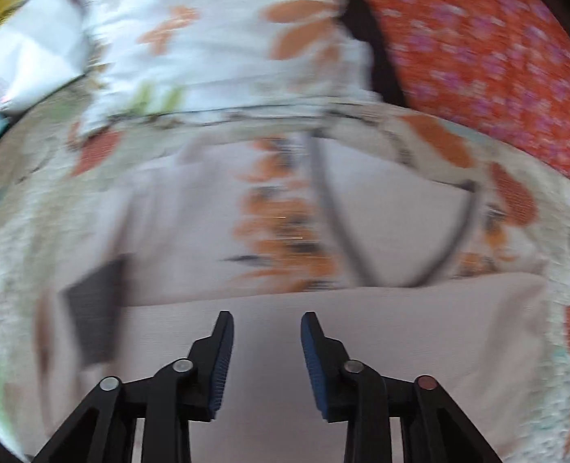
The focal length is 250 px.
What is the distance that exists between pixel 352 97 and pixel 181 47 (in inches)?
8.27

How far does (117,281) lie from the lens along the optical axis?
0.169m

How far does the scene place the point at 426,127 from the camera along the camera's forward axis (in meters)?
0.257

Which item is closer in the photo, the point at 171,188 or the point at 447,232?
the point at 447,232

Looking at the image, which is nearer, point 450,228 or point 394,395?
point 394,395

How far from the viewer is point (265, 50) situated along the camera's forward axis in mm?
217

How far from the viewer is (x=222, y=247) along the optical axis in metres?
0.181

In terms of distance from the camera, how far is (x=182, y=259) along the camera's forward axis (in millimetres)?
177

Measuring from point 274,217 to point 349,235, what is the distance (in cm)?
5.8

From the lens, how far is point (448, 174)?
0.212 meters

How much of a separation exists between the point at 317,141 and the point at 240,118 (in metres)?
0.093

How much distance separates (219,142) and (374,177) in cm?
15.7

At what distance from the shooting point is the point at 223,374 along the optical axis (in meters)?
0.080

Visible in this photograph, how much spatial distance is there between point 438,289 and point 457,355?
0.162 feet

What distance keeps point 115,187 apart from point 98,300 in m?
0.130

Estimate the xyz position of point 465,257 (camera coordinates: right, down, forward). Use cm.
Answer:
(14.8, 1.7, 16.3)

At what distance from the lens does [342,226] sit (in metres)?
0.181

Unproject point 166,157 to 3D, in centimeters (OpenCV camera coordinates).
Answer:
(-12.6, -8.3, 24.0)

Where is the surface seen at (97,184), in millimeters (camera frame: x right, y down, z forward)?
(-219, -61, 231)

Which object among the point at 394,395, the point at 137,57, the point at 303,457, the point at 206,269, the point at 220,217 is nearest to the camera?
the point at 394,395

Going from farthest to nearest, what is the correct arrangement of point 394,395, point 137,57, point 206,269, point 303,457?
point 137,57 → point 206,269 → point 303,457 → point 394,395

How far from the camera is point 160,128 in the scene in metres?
0.268
